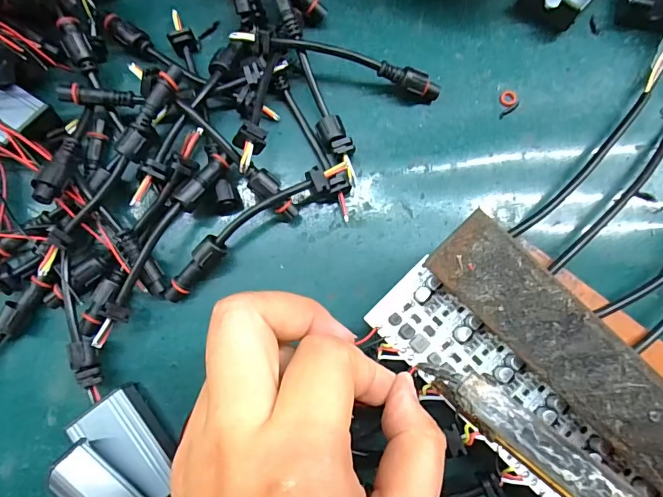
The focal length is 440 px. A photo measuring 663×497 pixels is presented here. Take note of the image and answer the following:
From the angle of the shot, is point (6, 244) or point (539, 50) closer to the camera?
point (6, 244)

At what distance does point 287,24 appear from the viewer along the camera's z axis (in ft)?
0.711

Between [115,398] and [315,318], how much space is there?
0.331 ft

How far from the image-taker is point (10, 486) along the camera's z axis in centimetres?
20.0

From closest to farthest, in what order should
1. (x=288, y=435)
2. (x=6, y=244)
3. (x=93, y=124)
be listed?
(x=288, y=435)
(x=6, y=244)
(x=93, y=124)

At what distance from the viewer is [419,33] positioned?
0.789 feet

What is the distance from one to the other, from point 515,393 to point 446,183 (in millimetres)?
104

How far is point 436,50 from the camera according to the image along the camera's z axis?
0.784ft

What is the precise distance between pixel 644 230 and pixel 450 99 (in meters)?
0.117

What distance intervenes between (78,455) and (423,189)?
7.57 inches

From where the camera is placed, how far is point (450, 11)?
0.795 ft

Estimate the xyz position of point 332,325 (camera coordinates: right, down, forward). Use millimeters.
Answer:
(0, 29, 166)

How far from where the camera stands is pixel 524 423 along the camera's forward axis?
0.147 metres

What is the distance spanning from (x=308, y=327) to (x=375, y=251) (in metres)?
0.072

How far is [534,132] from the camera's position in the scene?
0.230 m

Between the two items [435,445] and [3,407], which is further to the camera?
[3,407]

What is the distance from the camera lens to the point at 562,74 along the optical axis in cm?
23.6

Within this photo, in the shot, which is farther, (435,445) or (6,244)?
(6,244)

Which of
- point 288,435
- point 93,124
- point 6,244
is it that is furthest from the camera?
point 93,124

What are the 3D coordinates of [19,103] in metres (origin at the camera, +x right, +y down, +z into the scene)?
(-0.150, -0.070, 0.213)

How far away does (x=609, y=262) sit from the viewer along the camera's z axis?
21.9cm

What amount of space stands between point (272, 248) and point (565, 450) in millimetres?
146

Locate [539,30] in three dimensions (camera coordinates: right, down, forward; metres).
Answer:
(0.112, -0.118, 0.239)
